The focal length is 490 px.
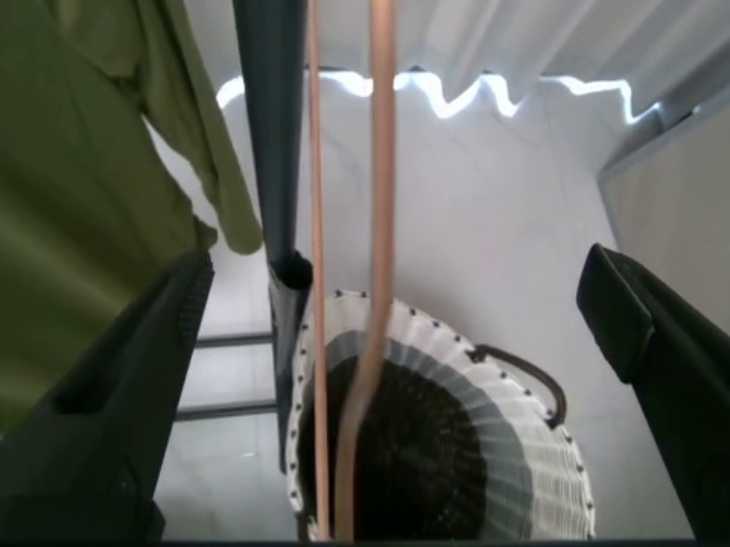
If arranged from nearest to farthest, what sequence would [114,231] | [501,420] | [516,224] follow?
[114,231], [501,420], [516,224]

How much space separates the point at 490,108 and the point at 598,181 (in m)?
0.35

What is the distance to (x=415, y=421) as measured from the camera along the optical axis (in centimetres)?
106.7

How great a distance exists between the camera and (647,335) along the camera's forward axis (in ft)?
0.58

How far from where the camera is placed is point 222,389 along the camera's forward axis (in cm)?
102.6

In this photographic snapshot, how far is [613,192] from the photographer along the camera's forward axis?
1311 mm

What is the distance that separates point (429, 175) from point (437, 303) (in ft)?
1.09

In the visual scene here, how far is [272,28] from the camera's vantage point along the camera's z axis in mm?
196

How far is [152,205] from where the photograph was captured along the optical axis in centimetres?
45.7

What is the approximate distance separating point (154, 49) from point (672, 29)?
132.9 centimetres

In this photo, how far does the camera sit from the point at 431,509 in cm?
100.7

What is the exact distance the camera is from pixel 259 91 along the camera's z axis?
0.23m

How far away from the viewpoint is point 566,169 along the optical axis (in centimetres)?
135.0

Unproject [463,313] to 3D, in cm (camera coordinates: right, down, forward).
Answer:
(23.5, 9.4, 118.0)

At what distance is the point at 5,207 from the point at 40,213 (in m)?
0.03

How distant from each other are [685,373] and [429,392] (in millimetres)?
904

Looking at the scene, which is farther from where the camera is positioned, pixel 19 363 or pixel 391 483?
pixel 391 483

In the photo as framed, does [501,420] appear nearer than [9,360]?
No

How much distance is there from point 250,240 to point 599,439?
0.93 m

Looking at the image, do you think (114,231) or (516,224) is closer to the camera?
(114,231)

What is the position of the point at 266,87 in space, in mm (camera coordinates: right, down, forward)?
(-44, -85, 226)

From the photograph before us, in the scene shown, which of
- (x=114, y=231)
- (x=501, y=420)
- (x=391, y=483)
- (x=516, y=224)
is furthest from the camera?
(x=516, y=224)

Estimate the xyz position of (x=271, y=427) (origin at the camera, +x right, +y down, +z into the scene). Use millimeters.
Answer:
(-189, 316, 1023)
